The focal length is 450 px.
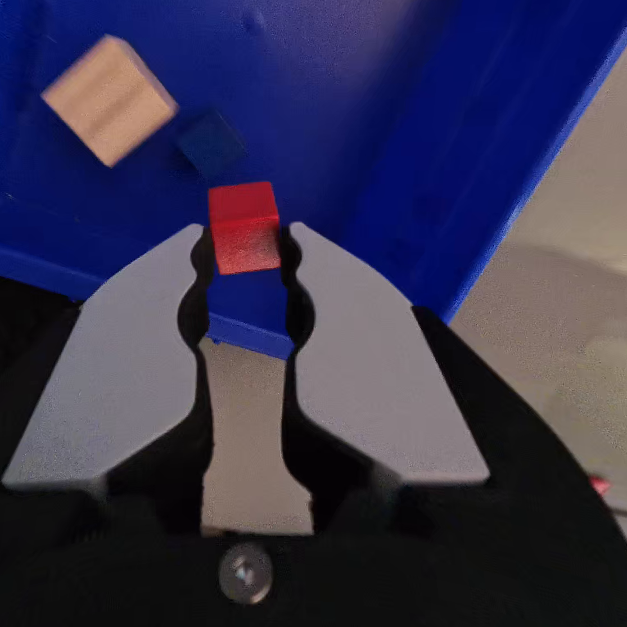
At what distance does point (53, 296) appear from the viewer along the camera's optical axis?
23.3cm

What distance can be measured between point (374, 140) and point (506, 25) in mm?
79

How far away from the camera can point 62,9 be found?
0.181 m

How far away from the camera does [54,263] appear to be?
196 millimetres

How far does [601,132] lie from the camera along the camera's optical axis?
10.88 inches

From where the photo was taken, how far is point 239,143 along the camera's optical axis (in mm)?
209

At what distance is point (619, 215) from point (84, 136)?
316 mm

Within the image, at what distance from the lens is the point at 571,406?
1.411ft

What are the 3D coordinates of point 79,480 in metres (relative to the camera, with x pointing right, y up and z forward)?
(-0.033, -0.023, 0.063)

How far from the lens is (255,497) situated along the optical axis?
1.206 feet

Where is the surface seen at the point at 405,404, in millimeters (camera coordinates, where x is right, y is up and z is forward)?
(14, -14, 80)

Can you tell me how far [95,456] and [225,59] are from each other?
0.207 m

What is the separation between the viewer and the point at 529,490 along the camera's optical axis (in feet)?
0.231

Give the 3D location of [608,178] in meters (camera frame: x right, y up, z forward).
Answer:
(0.174, 0.084, 0.293)

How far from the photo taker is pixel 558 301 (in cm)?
33.2
